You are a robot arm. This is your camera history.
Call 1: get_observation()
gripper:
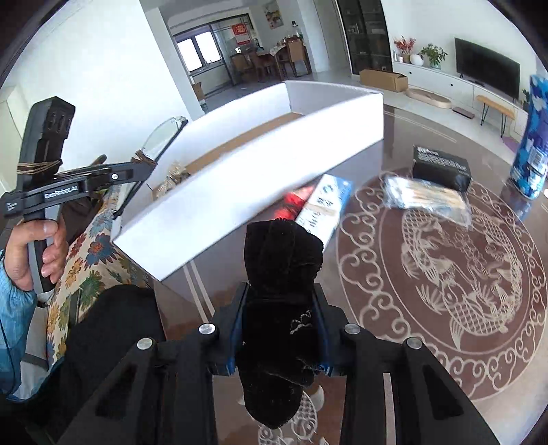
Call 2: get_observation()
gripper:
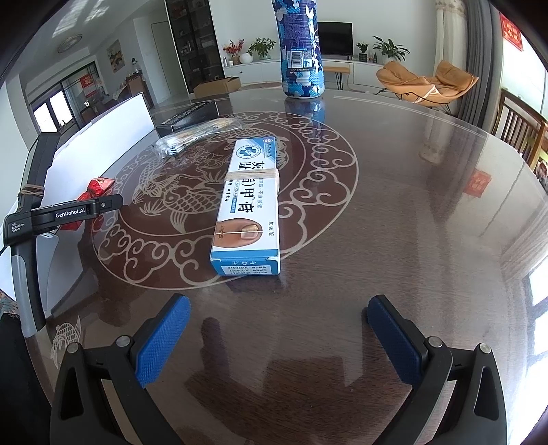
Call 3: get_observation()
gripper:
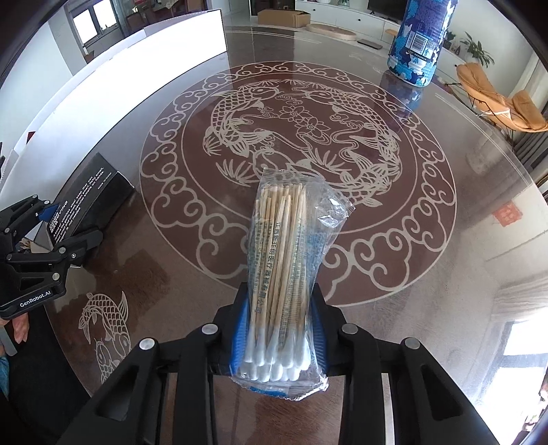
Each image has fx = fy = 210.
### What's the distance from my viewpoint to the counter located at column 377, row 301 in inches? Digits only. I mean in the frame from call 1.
7.4

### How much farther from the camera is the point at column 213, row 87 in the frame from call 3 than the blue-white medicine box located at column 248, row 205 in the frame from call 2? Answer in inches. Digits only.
3.4

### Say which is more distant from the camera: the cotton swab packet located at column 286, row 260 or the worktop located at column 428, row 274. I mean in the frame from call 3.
worktop

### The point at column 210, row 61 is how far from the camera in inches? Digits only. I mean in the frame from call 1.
150.8

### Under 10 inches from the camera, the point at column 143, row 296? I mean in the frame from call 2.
Yep

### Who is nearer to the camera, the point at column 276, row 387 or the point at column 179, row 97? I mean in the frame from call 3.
point at column 276, row 387

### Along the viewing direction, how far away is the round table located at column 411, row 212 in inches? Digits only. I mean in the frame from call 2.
6.1

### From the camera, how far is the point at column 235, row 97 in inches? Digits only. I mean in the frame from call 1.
131.5

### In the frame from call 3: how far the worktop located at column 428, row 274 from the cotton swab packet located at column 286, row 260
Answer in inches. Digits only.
4.8

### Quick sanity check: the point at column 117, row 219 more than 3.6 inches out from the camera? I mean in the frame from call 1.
Yep

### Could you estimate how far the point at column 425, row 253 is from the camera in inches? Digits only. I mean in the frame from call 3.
5.7

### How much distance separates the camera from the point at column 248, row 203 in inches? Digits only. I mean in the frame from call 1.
11.4

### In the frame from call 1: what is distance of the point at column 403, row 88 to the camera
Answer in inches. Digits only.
74.4

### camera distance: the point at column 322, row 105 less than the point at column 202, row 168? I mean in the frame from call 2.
Nope

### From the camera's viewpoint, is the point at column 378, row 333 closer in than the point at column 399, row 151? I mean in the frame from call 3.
Yep

